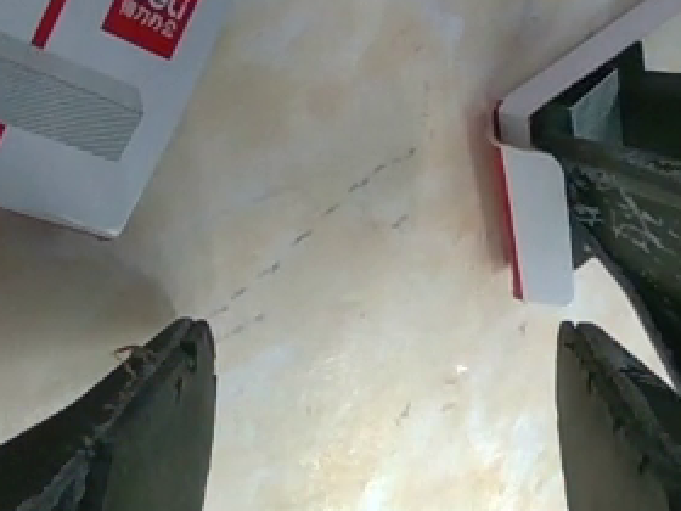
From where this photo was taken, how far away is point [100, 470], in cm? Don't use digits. nine centimetres
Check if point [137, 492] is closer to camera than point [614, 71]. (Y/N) Y
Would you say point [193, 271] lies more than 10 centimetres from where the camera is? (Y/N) Y
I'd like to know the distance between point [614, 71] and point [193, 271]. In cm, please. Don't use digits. eight centimetres
